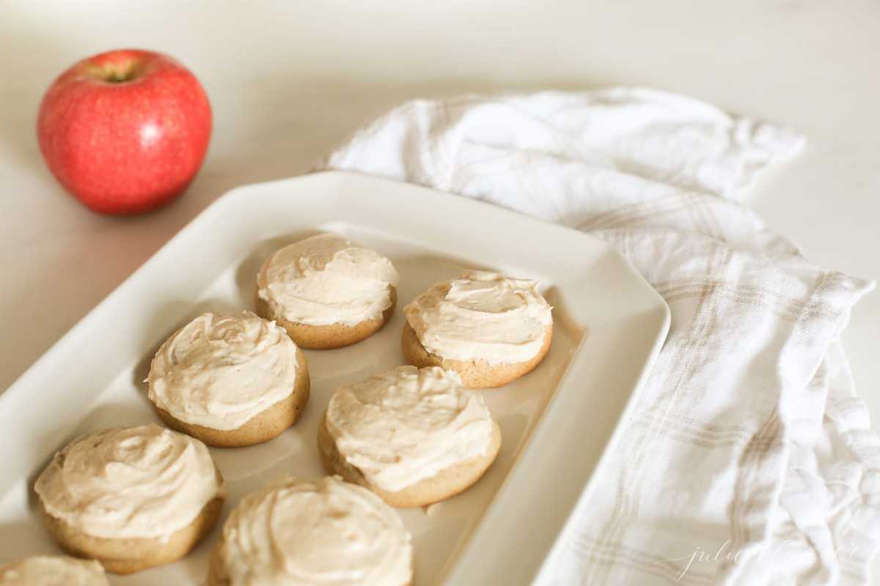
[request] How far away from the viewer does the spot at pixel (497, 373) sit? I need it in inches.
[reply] 20.8 inches
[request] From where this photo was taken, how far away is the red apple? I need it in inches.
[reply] 23.3 inches
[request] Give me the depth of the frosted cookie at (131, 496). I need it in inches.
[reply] 18.1 inches
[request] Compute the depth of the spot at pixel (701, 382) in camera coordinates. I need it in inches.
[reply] 20.8 inches
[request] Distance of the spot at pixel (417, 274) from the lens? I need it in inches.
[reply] 23.1 inches
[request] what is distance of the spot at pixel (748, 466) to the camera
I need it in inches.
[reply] 19.8 inches
